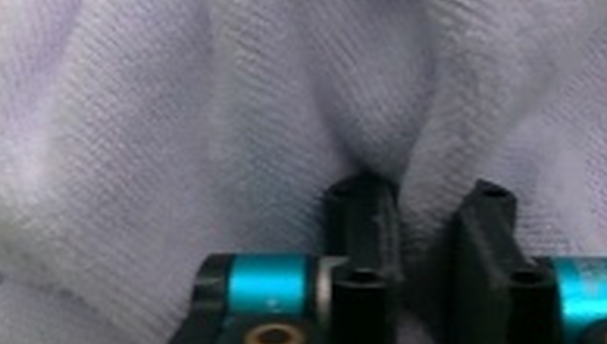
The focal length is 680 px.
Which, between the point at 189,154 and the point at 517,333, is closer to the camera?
the point at 517,333

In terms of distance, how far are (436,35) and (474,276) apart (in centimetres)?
3.0

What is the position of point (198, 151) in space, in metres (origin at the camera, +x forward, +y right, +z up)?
(0.097, -0.015, 0.003)

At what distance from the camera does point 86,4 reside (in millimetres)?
110

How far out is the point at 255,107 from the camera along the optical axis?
97 millimetres

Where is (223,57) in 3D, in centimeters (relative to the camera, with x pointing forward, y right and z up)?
(11.0, -1.2, 1.8)

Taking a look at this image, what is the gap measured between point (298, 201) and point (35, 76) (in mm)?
46

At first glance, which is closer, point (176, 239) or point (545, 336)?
point (545, 336)

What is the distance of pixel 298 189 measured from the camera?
9.8 cm

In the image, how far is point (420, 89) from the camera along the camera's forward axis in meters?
0.09

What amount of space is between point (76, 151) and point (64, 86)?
11mm

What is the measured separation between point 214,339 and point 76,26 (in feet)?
0.20

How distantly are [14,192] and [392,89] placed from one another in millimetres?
52

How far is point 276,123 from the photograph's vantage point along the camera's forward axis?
94 mm

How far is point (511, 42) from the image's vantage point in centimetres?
8.2

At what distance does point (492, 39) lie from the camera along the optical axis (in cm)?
8.1

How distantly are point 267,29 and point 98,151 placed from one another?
0.03 meters

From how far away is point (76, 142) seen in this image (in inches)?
4.26

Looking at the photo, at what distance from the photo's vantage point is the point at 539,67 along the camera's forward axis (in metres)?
0.09

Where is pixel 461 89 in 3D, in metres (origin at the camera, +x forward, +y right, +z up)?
(0.085, 0.020, 0.010)

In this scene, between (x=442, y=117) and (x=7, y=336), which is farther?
(x=7, y=336)
